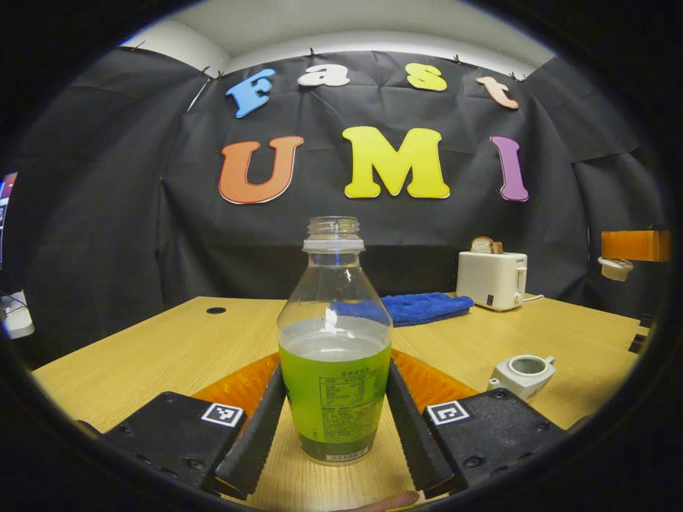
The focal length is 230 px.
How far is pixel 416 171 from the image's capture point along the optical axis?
0.639 m

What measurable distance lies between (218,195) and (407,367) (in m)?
0.753

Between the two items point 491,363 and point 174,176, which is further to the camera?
point 174,176

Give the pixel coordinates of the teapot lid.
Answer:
[615, 266]

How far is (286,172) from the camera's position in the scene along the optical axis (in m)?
0.657

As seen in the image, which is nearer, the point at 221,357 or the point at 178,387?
the point at 178,387

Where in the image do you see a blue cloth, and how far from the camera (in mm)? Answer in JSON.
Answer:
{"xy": [422, 307], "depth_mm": 465}

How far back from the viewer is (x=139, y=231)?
0.505 meters

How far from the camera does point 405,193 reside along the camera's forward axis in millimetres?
642

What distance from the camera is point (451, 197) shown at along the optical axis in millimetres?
643

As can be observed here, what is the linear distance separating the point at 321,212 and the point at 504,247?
0.644 metres

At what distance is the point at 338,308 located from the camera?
100 mm

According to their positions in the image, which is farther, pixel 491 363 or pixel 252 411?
pixel 491 363

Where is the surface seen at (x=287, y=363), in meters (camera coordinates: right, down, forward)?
(-0.027, 0.061, 0.100)

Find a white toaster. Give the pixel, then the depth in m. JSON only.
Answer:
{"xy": [491, 279], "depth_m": 0.474}

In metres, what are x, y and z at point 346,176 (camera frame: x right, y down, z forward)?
(0.018, -0.276, 0.652)

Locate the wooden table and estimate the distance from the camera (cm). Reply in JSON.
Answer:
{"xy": [163, 355], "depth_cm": 22.2}

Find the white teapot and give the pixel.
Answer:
[521,374]

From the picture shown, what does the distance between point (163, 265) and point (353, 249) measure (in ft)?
2.557

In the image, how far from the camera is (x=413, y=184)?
63.9cm

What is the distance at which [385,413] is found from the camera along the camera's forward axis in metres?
0.164

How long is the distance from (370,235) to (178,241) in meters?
0.638
